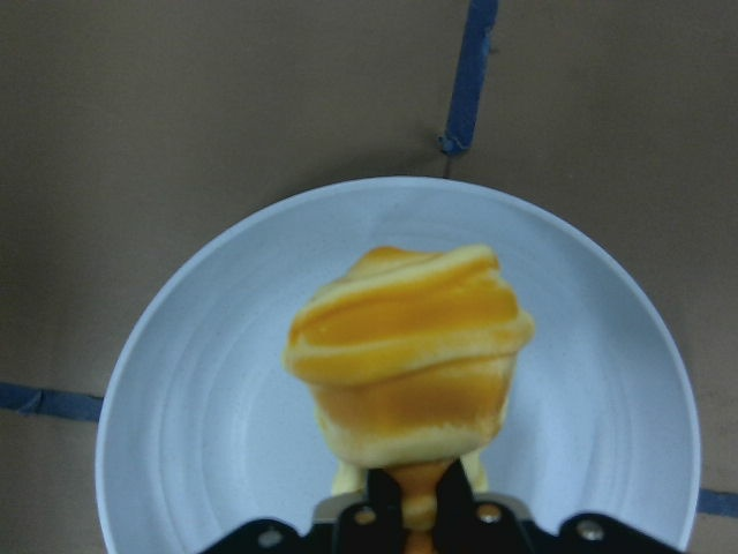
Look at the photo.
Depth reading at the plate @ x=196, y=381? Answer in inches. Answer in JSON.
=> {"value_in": 7.5}
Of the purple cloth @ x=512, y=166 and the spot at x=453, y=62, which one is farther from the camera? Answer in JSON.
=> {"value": null}
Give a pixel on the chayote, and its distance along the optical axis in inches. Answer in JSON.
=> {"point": null, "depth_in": null}
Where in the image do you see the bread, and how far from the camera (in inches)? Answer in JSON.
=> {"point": [409, 346], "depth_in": 4.7}
